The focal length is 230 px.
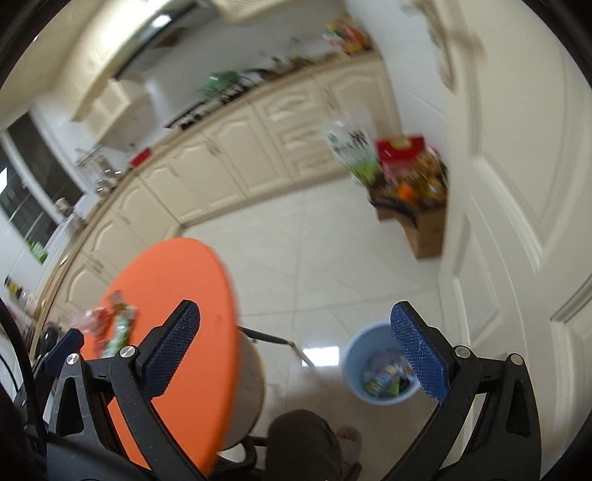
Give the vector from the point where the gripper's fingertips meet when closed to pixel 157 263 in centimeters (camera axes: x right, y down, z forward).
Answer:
(-29.9, 1.8, 30.4)

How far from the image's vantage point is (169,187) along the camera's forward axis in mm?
1668

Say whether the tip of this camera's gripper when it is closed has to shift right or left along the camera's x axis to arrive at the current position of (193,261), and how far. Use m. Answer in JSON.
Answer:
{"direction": "left", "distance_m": 0.178}

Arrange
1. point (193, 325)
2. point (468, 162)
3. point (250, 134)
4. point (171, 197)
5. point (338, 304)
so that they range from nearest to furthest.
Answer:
point (193, 325)
point (468, 162)
point (338, 304)
point (250, 134)
point (171, 197)

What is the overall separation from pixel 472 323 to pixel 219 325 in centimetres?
57.6

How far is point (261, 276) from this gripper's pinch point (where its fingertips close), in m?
1.151

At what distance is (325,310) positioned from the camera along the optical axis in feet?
3.180

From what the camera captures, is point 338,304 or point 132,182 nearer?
point 338,304

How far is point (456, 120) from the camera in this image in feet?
1.037

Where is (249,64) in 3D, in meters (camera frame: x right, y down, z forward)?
(-0.332, -1.339, 1.345)

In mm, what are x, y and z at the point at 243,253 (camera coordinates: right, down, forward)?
(-321, 93, 1438)

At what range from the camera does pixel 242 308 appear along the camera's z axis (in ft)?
3.775

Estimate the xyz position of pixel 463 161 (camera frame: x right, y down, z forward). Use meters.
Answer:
(0.353, -0.161, 0.355)

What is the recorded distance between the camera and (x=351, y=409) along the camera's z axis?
0.642 m

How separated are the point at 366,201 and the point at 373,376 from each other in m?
0.970

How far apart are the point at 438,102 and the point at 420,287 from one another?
72.5 centimetres

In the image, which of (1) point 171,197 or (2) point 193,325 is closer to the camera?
(2) point 193,325

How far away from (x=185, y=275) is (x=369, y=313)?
76.3cm

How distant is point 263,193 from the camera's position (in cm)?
167.3

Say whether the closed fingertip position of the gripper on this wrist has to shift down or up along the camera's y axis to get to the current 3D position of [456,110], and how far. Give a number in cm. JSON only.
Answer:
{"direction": "up", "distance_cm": 28.1}

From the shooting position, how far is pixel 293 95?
111.9cm

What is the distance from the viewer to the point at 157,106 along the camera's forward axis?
1576 mm

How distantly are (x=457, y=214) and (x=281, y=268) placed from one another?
927mm

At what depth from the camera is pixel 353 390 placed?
53.1 centimetres

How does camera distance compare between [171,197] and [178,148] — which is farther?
[171,197]

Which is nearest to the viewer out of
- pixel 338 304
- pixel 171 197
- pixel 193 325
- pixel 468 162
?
pixel 193 325

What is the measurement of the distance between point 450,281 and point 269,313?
0.815m
